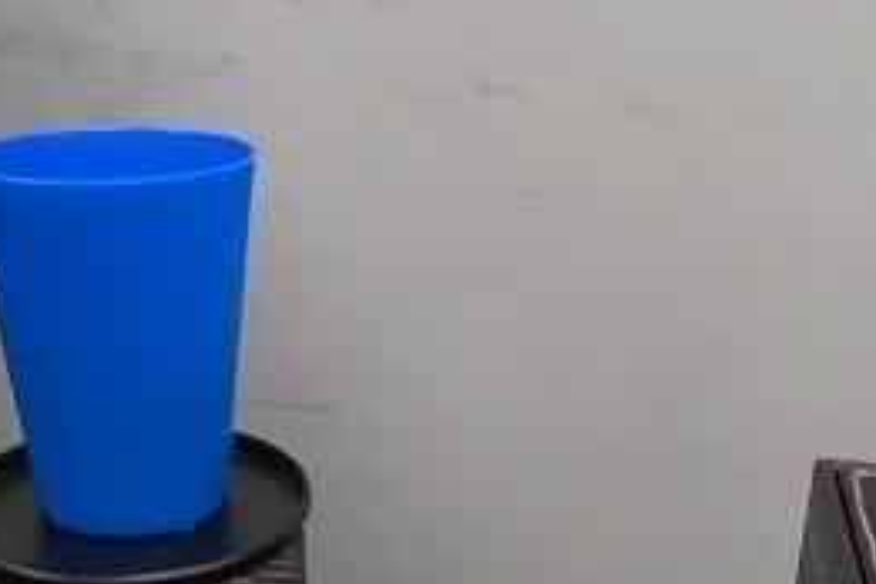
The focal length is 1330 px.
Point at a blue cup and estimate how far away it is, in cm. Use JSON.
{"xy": [109, 226], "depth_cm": 26.0}
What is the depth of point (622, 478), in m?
0.755
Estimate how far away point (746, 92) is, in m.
0.659
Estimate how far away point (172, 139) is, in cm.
30.9
